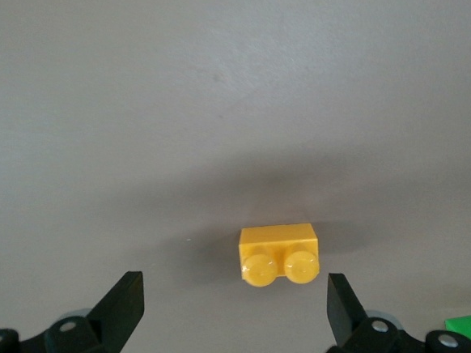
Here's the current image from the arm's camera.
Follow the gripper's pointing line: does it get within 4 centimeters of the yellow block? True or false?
true

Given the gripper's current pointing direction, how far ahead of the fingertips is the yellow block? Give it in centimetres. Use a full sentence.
The remaining forward travel before the fingers are even with the yellow block is 8.5 centimeters.

